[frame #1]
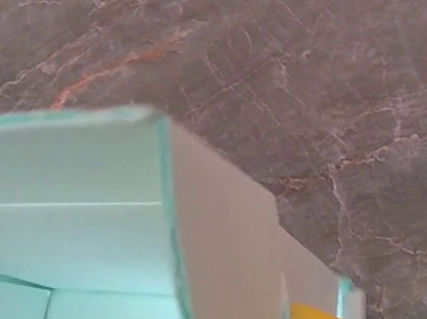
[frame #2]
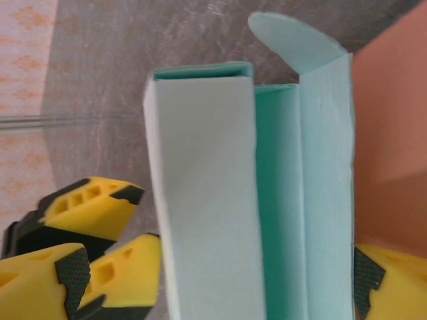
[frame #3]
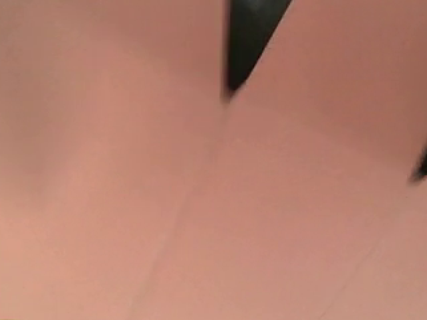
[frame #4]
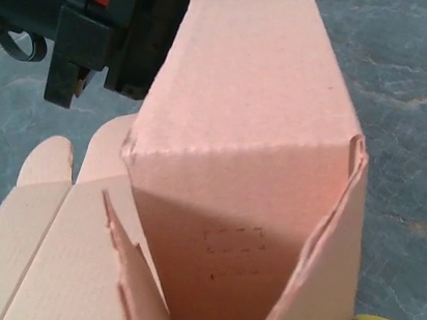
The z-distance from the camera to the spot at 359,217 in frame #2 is 11.7 centimetres.
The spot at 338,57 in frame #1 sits 23.6 centimetres from the camera.
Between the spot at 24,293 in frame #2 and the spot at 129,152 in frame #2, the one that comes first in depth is the spot at 24,293 in frame #2.
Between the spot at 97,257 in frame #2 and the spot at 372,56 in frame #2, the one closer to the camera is the spot at 372,56 in frame #2.
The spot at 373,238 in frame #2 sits 11.3 centimetres from the camera.
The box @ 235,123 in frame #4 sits 7.0 centimetres from the camera.
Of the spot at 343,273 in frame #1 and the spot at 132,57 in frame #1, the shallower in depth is the spot at 343,273 in frame #1.
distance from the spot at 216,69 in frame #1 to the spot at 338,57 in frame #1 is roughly 6.2 centimetres
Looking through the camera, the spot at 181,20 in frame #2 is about 20.2 centimetres away.
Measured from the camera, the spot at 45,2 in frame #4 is 17.1 centimetres away.
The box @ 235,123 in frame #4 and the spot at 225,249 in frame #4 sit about 2.3 centimetres from each other.
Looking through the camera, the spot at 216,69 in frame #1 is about 25.9 centimetres away.
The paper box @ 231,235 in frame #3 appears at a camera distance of 13.5 centimetres.
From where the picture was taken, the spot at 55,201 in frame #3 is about 14.5 centimetres away.
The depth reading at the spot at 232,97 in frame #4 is 7.8 centimetres.
